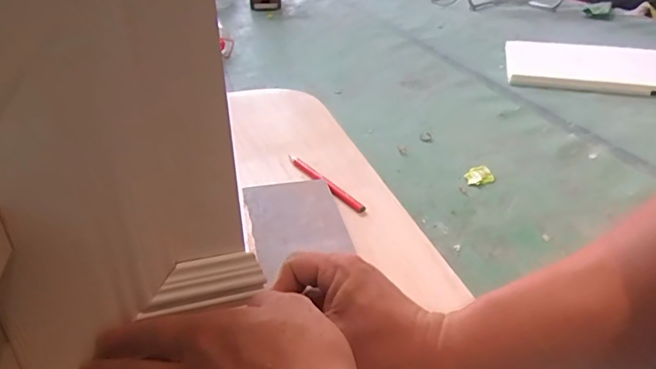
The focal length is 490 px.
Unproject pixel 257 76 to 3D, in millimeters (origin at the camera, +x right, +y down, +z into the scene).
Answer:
(-234, -361, 1627)

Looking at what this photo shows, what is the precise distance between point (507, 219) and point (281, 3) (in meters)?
2.298

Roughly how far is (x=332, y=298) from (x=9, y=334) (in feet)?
0.639

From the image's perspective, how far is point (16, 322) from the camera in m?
0.287

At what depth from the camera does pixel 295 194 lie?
0.551 m

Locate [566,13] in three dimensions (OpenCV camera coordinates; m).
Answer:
(1.197, -0.858, 2.456)

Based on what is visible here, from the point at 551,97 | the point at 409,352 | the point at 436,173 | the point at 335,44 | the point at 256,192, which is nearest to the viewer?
the point at 409,352

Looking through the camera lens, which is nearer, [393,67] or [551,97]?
[551,97]

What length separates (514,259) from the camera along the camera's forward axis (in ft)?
2.509

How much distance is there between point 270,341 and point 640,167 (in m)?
1.009

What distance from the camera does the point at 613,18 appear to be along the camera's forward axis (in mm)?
2323

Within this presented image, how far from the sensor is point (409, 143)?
3.661 ft

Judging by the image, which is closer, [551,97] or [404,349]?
[404,349]

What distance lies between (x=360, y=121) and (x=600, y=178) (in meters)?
0.539

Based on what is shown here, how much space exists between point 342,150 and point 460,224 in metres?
0.280

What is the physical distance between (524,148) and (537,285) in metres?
0.875

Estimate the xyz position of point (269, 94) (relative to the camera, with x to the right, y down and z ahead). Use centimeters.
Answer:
(-10.2, -15.7, 85.1)

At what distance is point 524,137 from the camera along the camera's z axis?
3.770 feet

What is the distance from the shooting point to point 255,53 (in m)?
1.812

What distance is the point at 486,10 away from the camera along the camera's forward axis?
2.537 meters

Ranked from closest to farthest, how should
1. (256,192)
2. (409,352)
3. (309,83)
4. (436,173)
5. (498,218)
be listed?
1. (409,352)
2. (256,192)
3. (498,218)
4. (436,173)
5. (309,83)

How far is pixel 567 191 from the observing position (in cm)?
92.0

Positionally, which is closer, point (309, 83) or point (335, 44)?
point (309, 83)
